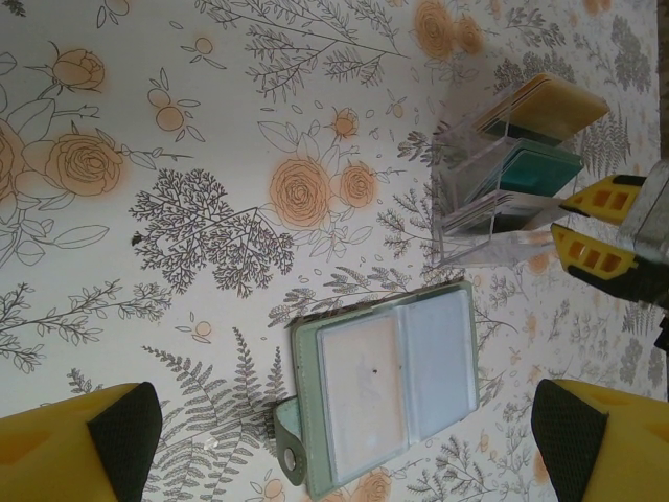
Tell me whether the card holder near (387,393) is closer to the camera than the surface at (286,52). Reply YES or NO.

NO.

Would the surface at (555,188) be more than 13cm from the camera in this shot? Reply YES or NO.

YES.

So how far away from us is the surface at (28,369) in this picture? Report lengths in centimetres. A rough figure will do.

16cm.

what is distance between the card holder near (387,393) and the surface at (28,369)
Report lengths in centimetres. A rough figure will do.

19cm.

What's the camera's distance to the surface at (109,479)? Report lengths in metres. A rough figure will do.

0.08m.

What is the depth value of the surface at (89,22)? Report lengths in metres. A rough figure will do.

0.17m.

